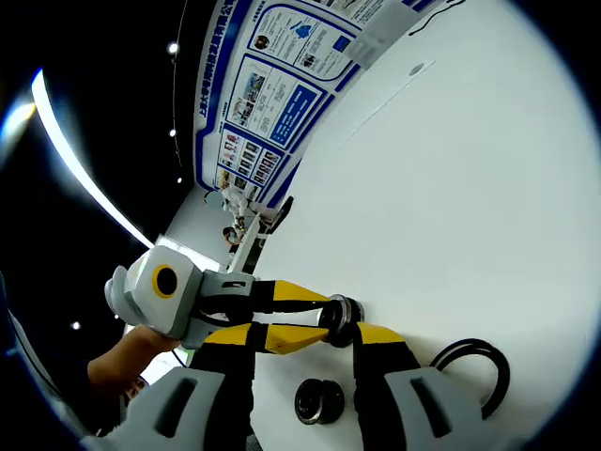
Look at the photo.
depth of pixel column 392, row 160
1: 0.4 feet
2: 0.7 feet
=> 2
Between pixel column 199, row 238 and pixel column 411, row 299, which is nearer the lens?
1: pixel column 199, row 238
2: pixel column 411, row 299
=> 2
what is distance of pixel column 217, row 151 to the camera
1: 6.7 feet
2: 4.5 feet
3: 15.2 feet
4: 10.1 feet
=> 4
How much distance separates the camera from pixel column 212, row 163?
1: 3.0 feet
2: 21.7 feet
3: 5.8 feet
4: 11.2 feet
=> 4
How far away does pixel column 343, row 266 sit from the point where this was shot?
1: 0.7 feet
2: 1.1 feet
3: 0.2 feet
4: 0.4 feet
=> 1
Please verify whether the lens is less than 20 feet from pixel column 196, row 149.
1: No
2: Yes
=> 2
